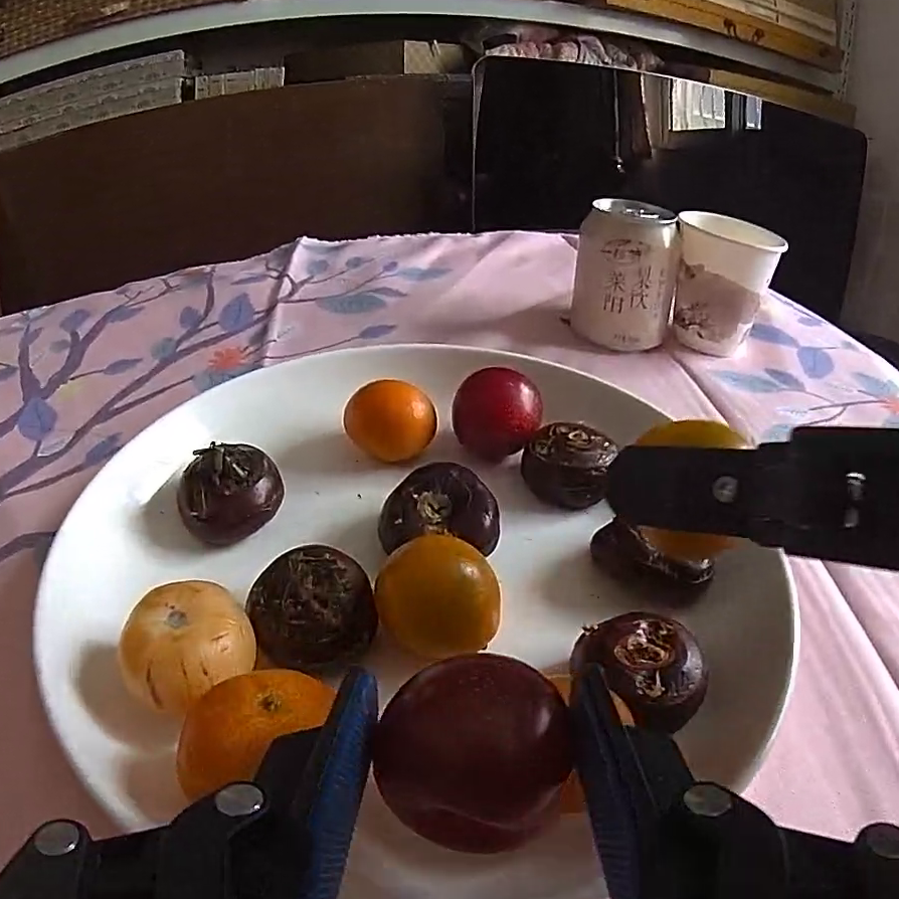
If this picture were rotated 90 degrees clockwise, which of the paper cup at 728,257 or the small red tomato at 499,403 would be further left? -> The small red tomato
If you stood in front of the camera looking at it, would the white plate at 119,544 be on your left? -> No
